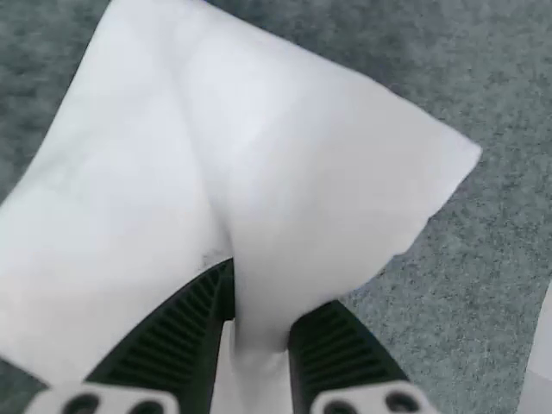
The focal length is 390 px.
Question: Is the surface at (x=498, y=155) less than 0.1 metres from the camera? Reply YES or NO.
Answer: NO

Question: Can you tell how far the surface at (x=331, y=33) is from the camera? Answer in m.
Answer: 0.246

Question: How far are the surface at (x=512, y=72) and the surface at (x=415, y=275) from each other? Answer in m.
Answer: 0.175

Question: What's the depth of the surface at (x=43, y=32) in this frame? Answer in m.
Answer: 0.193

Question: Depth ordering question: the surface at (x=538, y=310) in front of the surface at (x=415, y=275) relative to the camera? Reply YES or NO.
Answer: NO

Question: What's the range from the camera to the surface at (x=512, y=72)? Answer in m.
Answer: 0.302

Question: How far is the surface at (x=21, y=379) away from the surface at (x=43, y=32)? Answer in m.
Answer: 0.182

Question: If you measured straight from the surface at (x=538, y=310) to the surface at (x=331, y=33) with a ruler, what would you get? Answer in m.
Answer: 0.302

